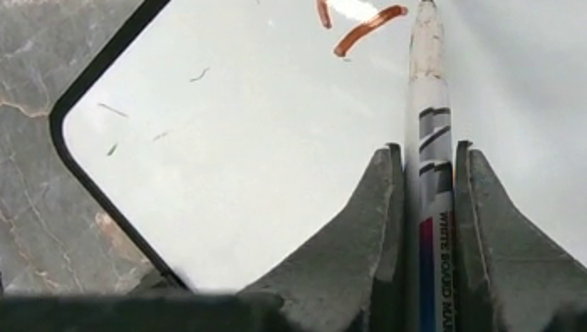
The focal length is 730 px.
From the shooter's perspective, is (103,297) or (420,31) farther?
(420,31)

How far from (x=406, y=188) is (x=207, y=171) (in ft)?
0.526

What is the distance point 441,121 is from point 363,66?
67mm

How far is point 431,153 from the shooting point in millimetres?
139

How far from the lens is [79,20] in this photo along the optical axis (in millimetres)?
324

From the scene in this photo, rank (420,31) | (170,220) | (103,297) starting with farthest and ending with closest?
(170,220) > (420,31) > (103,297)

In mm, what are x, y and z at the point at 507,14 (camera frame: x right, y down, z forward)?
(55, -39, 179)

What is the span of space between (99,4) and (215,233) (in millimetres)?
114

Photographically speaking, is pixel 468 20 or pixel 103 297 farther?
pixel 468 20

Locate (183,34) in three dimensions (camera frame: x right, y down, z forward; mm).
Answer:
(-35, -43, 244)

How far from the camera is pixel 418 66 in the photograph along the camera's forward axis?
161 millimetres

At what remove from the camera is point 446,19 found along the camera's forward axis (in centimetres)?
19.0

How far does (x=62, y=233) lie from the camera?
1.088 feet

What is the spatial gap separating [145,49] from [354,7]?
0.085 metres

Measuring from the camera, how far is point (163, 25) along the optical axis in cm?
24.7

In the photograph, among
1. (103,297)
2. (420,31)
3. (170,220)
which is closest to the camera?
(103,297)

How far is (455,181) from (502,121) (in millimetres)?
85

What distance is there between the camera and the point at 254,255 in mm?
281

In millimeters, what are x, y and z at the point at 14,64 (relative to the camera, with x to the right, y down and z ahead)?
(-113, -43, 326)

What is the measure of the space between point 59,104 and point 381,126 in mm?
136

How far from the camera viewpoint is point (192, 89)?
254 mm

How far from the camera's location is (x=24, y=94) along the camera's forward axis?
32.7 centimetres
